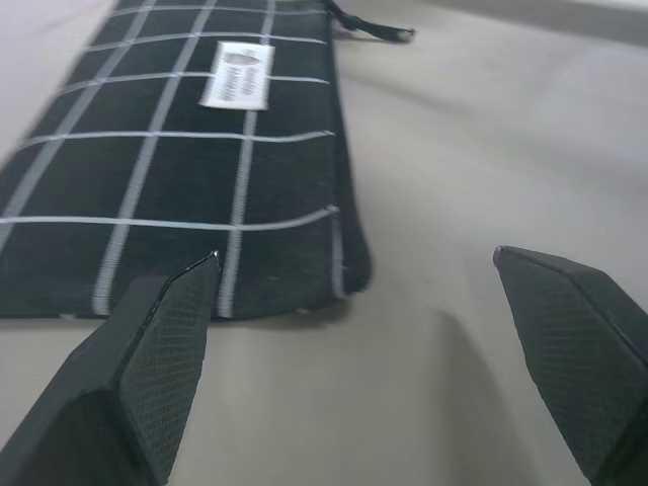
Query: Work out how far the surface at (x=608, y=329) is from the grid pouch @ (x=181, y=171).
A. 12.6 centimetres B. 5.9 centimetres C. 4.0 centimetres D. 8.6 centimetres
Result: A.
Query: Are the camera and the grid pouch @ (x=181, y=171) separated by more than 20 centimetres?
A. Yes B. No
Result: B.
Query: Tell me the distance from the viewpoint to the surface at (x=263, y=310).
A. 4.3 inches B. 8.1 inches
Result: A.
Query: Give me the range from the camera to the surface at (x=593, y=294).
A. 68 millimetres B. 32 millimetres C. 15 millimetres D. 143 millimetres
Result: A.
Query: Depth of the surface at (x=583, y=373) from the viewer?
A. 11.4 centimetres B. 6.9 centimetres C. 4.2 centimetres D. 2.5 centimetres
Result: B.
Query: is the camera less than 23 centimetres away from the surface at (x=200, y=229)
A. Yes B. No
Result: A.
